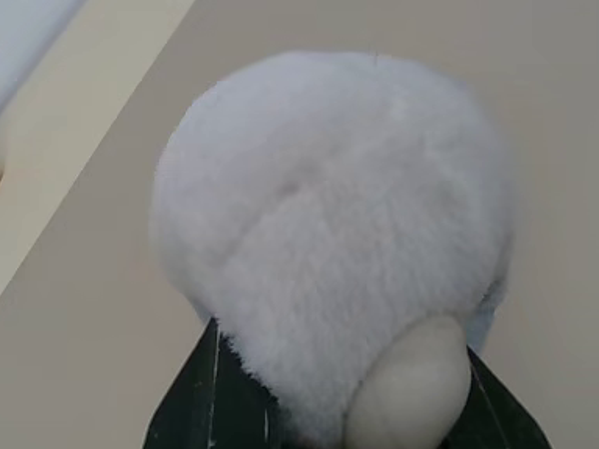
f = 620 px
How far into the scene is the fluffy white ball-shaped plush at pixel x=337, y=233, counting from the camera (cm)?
6.6

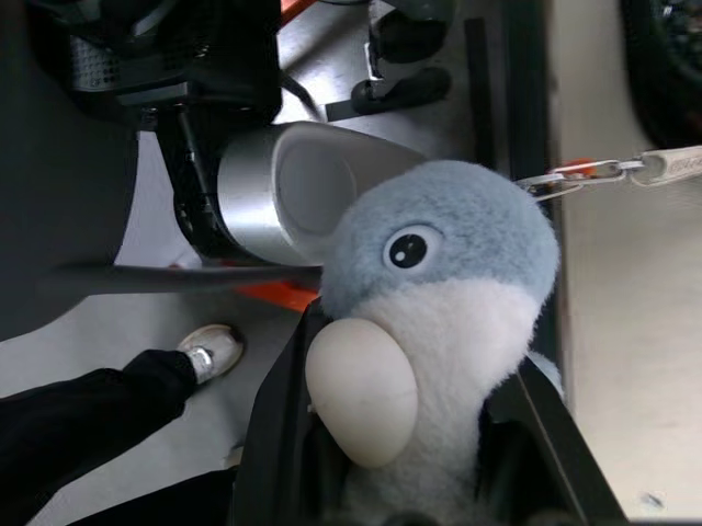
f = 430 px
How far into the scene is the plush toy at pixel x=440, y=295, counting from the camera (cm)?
6.5

